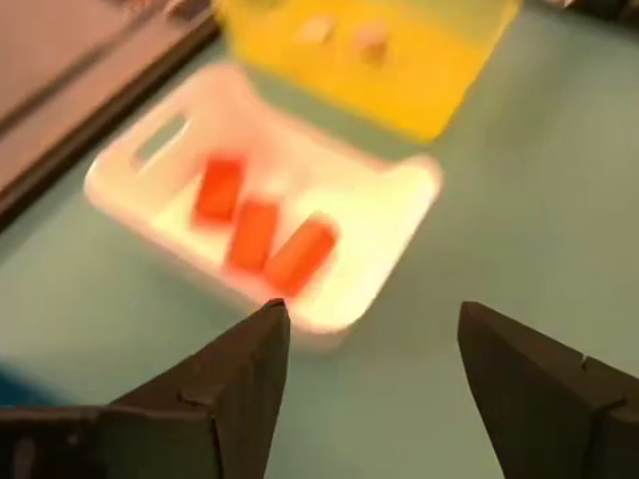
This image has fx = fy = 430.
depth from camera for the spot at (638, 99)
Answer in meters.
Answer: 0.449 m
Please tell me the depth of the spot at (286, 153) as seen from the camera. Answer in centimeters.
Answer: 36.3 cm
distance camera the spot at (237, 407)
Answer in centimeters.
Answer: 6.8 cm
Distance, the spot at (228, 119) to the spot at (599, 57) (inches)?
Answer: 17.0 in
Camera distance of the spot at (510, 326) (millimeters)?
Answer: 87 mm
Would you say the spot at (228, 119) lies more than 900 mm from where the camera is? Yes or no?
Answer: No
